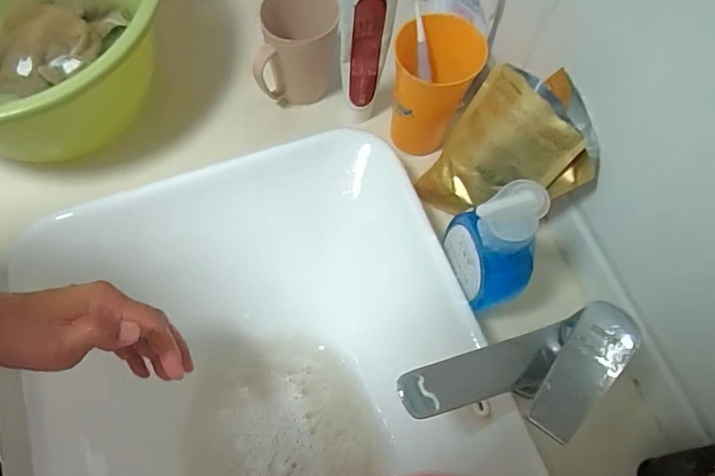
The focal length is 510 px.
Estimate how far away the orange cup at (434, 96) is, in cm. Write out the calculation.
Opposite edges: (436, 12), (430, 155)
Real size ~ 14.9 cm
Apparent size = sqrt((436 - 430)**2 + (155 - 12)**2) = 143 px
Distance from the camera = focal length * real size / apparent size = 510 * 14.9 / 143 = 53.1 cm
